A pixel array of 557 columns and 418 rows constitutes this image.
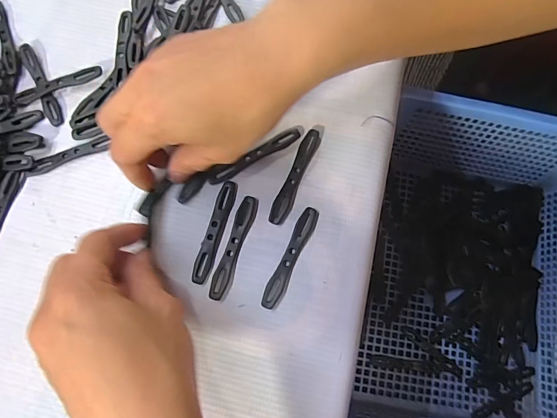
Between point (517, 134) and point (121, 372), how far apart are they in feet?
1.22

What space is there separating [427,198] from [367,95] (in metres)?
0.19

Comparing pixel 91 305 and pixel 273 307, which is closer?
pixel 91 305

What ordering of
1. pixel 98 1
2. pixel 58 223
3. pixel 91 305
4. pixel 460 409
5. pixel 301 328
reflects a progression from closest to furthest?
pixel 91 305 → pixel 301 328 → pixel 58 223 → pixel 98 1 → pixel 460 409

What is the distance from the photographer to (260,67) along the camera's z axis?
18.4 cm

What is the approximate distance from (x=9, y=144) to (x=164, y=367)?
20.5 centimetres

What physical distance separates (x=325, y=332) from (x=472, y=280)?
0.23m

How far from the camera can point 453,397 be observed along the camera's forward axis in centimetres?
36.1

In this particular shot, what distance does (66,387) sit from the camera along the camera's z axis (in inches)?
6.76

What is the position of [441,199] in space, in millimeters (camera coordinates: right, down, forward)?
(180, -11, 412)

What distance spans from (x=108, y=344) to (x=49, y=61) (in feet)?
0.74

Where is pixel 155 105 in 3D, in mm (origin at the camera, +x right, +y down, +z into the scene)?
(-60, -51, 192)

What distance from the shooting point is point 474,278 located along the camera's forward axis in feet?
1.27

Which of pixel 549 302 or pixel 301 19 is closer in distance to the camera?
pixel 301 19

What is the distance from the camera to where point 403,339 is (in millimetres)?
372

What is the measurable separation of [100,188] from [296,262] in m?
0.14

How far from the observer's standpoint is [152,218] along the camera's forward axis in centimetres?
26.2

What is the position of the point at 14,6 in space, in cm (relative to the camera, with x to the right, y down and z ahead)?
(-19.9, -15.3, 30.5)

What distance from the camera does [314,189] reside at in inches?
10.08

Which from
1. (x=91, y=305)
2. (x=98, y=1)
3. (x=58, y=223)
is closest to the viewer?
(x=91, y=305)

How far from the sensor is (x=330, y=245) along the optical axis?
0.25 meters

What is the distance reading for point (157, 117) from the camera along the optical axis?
193mm

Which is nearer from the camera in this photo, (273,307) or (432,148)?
(273,307)
